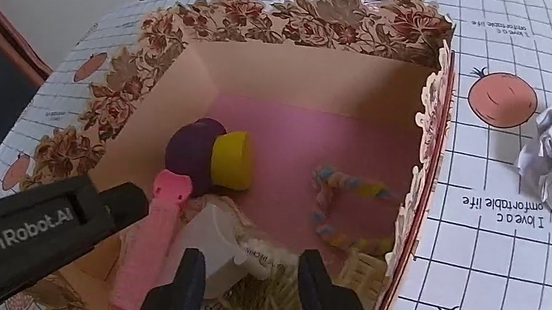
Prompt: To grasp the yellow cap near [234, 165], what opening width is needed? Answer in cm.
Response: 3.1 centimeters

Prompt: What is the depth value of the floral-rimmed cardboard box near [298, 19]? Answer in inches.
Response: 8.5 inches

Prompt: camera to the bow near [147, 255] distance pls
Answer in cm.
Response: 21.1 centimeters

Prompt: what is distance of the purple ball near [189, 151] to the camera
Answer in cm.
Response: 24.6 centimeters

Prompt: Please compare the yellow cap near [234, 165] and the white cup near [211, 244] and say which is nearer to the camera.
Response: The white cup

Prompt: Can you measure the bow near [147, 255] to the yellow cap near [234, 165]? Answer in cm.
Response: 8.6 centimeters

